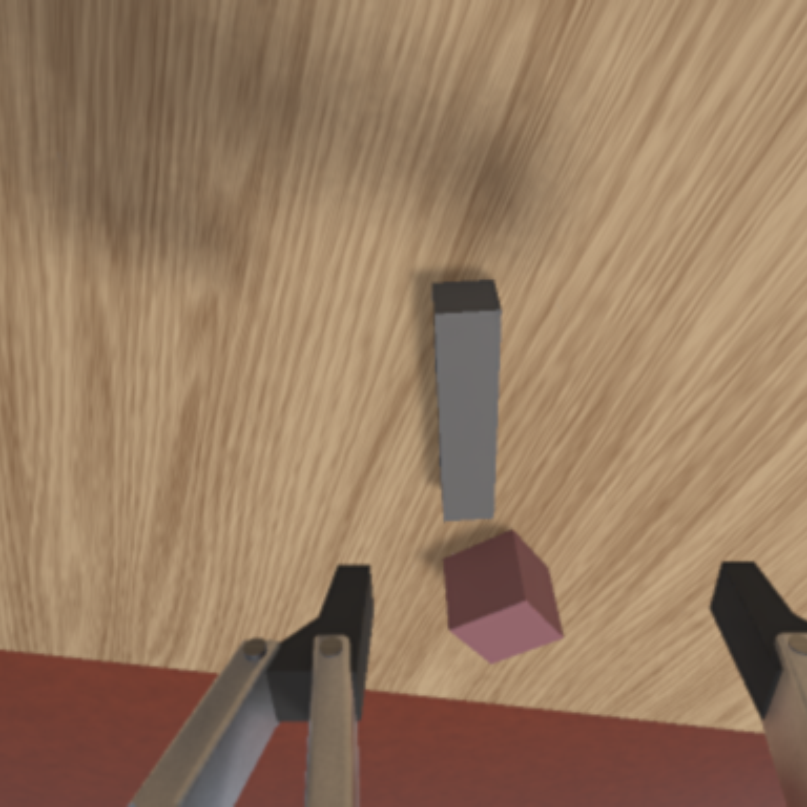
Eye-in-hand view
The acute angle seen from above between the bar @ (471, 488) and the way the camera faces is 3 degrees.
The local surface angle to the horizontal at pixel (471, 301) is 89 degrees.
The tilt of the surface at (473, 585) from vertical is 0 degrees.
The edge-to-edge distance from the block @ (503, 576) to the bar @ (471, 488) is 36 mm.
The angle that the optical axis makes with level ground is 49 degrees.
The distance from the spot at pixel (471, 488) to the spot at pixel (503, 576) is 60 mm.
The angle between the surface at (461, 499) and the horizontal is 0 degrees.
